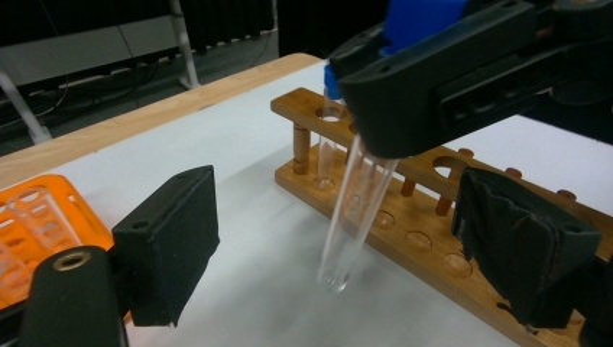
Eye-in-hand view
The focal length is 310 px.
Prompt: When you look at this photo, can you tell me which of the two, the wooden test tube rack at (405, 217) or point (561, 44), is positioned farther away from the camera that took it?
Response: the wooden test tube rack at (405, 217)

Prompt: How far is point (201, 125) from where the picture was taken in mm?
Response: roughly 370 millimeters

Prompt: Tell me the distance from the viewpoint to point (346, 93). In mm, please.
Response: roughly 72 millimeters

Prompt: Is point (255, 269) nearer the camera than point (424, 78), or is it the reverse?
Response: point (424, 78)

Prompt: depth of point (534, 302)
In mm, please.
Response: roughly 66 millimeters

